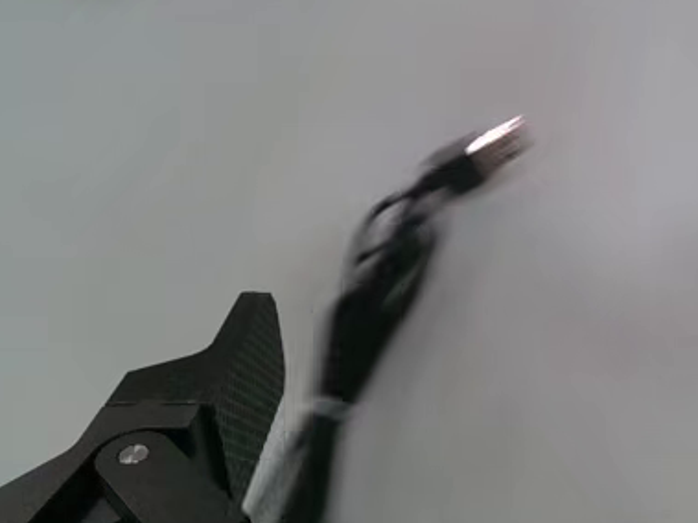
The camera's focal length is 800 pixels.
(1) Can you tell how far the metal USB plug near (498, 140) is from the camera in cm? Leave out the unit.
Solution: 25.9
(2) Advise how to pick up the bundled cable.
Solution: Grip the bundled middle gently.
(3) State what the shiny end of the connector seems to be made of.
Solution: It seems to be made of silvery metal.
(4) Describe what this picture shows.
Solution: A blurry bundled black cable with a metal USB-style plug is seen against a plain grey surface, with part of a black gripper at the lower left.
